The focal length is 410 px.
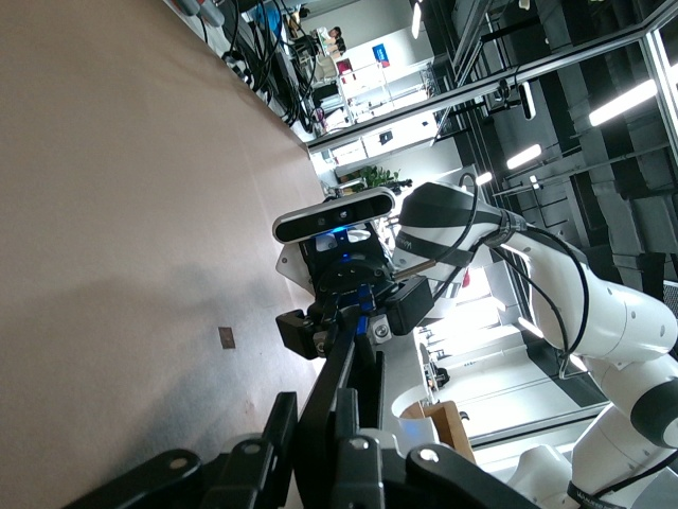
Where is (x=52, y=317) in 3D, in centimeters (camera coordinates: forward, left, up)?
(24.0, 17.1, -3.4)

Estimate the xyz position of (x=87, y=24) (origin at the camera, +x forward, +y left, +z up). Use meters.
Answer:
(0.372, 0.233, 0.214)

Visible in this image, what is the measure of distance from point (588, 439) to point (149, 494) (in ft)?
2.697

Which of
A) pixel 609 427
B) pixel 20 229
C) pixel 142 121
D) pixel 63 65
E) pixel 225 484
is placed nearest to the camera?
pixel 225 484

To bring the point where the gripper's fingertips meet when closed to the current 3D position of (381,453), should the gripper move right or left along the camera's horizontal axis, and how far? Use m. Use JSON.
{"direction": "right", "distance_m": 0.022}

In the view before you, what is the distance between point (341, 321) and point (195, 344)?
0.193 meters

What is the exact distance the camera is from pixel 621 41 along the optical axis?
4.484 ft

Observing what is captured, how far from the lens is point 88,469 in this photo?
231mm

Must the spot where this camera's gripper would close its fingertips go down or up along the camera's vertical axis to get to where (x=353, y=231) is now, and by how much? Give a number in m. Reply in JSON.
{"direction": "up", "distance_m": 0.083}

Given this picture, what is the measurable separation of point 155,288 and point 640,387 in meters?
0.614

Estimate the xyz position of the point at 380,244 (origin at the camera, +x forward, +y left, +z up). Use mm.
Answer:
(318, -30, 11)

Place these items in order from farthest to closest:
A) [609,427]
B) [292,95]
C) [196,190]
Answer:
[292,95], [609,427], [196,190]

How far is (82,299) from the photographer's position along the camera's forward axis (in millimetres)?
265

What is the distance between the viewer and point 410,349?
11.22 inches

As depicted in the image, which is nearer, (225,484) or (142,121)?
(225,484)

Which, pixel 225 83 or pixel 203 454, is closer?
pixel 203 454

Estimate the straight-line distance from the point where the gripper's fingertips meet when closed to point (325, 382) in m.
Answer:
0.013

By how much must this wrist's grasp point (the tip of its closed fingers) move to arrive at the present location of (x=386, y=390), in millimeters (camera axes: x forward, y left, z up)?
(79, -36, -16)

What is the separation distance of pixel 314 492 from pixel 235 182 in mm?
556

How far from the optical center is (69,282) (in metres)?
0.260

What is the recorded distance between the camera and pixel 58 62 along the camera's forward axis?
0.317 m

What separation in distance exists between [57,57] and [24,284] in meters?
0.197

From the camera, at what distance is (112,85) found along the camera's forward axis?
1.246ft

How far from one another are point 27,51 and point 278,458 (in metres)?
0.334

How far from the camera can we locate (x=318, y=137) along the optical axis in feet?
5.015

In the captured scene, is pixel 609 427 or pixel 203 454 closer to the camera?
pixel 203 454

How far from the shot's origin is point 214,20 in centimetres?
74.7
